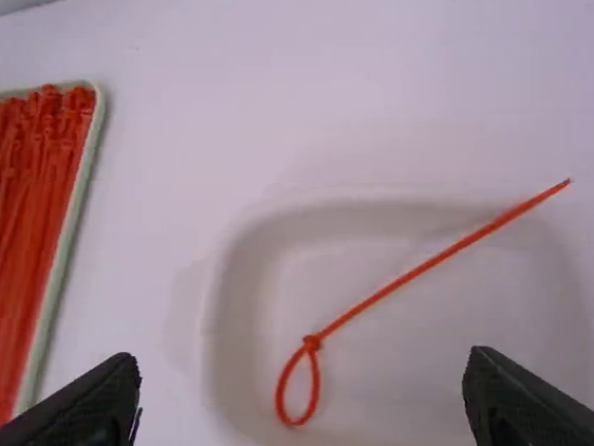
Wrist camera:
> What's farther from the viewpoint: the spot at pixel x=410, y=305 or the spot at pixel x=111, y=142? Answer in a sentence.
Between the spot at pixel x=410, y=305 and the spot at pixel x=111, y=142, the object deeper in the scene is the spot at pixel x=111, y=142.
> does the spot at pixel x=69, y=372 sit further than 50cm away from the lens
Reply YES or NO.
NO
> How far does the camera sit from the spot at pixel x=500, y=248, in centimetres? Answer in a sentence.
Looking through the camera, the spot at pixel x=500, y=248 is about 21.7cm away.
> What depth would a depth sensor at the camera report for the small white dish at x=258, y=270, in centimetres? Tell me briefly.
The depth of the small white dish at x=258, y=270 is 25.6cm.
